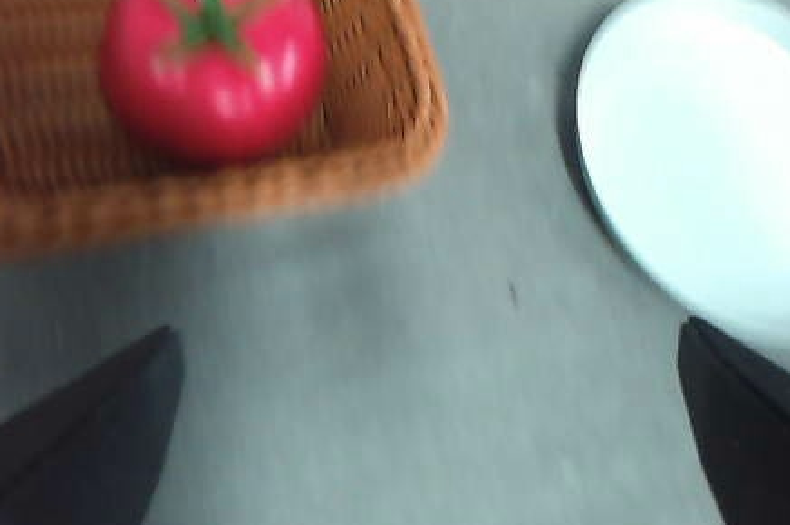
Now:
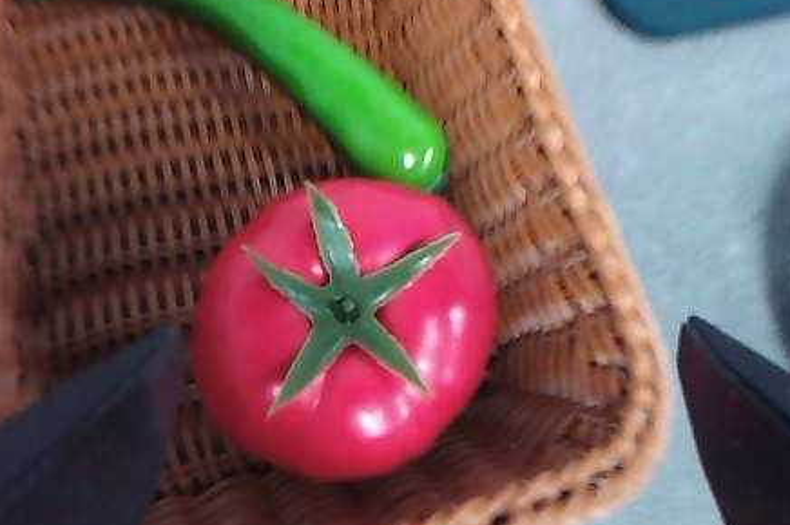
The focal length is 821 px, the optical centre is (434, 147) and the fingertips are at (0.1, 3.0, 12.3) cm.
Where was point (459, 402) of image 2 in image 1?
[294, 112]
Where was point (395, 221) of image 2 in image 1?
out of view
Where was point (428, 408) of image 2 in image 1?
[269, 105]
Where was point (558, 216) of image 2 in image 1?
[382, 13]
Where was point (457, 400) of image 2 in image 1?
[292, 109]
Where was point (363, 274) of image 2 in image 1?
[225, 2]
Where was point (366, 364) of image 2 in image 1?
[223, 57]
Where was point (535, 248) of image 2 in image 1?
[365, 37]
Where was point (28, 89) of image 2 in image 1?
out of view
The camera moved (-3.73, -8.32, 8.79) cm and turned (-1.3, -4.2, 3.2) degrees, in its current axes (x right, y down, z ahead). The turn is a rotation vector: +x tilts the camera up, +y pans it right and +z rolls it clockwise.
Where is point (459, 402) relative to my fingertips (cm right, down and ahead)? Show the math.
In image 1: (294, 112)
Lens distortion: small
Corrected for the turn = (294, 112) rotated by (1.3, 4.2, -3.2) degrees = (353, 100)
Parallax in y = 100 − 402 = -302 px
Pixels from centre = 100 − 147 = -47 px
Depth = (focal length × move down − pixels from centre × move ahead) ÷ parallax = (821 × (-8.32) − (-47) × 8.79) ÷ (-302) = (-6830.72 − (-413.13)) ÷ (-302) = -6417.59 ÷ (-302) = 21.3 cm
Right of the camera = (x − centre x) × depth ÷ focal length = (459 − 434) × 21.3 ÷ 821 = 0.6 cm
Down from the camera = (y − centre y) × depth ÷ focal length = (402 − 147) × 21.3 ÷ 821 = 6.6 cm
From the fingertips = (right, down, depth) − fingertips = (0.6, 6.6, 21.3) − (0.1, 3.0, 12.3) = (0.5, 3.6, 9.0) cm
Is that point where the fingertips would close? no
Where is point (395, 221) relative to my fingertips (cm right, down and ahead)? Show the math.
In image 1: out of view, so can't triangulate
Depth by eye ≈ 21.2 cm
Right of the camera = (x − centre x) × depth ÷ focal length = (395 − 434) × 21.2 ÷ 821 = -1.0 cm
Down from the camera = (y − centre y) × depth ÷ focal length = (221 − 147) × 21.2 ÷ 821 = 1.9 cm
From the fingertips = (right, down, depth) − fingertips = (-1.0, 1.9, 21.2) − (0.1, 3.0, 12.3) = (-1.1, -1.1, 8.9) cm
Is that point where the fingertips would close? no
